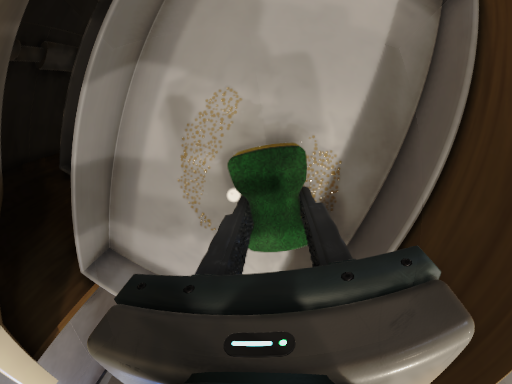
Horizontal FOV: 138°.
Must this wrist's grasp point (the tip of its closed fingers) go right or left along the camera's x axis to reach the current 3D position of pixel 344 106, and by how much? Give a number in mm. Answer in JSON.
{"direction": "right", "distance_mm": 64}

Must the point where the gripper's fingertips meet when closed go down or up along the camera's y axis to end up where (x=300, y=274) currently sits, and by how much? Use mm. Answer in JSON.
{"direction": "down", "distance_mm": 20}

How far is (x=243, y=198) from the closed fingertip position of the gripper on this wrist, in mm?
33

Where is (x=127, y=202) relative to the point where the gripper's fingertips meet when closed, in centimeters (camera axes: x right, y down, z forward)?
(-18.1, 0.3, 2.6)

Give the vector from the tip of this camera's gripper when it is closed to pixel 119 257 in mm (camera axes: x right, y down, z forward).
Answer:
(-222, 87, 52)

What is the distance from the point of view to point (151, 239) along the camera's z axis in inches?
9.74

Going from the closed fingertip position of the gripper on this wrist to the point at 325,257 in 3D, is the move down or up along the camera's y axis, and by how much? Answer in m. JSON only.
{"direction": "down", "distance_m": 0.021}

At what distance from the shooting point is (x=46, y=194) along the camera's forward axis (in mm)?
293

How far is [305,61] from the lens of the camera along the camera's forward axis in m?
0.166

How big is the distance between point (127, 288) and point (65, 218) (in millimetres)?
362

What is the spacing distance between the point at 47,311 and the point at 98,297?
111.3 centimetres

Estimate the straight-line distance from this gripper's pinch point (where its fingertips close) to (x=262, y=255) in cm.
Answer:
7.1

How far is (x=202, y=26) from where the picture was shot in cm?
16.1

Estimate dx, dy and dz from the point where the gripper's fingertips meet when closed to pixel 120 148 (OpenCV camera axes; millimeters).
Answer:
(-178, -61, 3)

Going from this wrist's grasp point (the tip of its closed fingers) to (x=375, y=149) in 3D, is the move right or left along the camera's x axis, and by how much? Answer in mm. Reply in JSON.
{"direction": "right", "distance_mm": 100}

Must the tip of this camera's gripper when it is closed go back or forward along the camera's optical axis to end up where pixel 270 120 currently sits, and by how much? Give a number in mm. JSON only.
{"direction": "back", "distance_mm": 19}

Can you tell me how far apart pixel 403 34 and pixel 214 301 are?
274 mm

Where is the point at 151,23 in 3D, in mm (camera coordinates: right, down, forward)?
(-112, -181, 157)

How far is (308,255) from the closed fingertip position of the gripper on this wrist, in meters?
0.080

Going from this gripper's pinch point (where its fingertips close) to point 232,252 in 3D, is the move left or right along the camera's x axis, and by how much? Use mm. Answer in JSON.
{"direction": "left", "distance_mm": 33}
